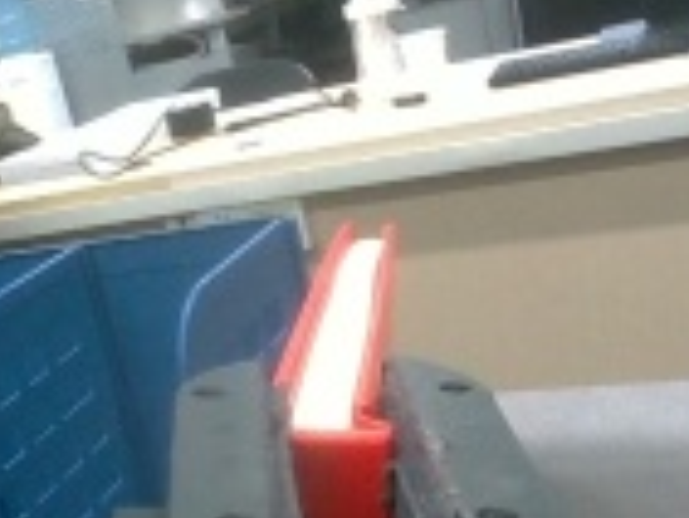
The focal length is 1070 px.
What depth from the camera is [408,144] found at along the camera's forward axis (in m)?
1.52

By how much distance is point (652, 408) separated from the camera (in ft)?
7.18

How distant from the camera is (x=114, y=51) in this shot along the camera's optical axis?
17.264 feet

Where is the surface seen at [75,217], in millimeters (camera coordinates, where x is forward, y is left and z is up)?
(1671, 430, 65)

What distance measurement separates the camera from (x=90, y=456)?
1.219 feet

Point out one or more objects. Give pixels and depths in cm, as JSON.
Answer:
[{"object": "rack", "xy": [26, 432], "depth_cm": 34.0}]

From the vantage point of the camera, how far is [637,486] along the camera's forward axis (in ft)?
6.31

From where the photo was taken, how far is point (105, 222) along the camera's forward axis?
65.40 inches

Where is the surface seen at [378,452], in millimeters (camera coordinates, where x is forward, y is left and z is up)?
(102, -3, -19)

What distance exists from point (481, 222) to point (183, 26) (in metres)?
4.08

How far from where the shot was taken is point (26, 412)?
0.34 m

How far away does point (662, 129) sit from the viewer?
1.42 metres

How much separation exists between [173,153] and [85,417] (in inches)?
56.49
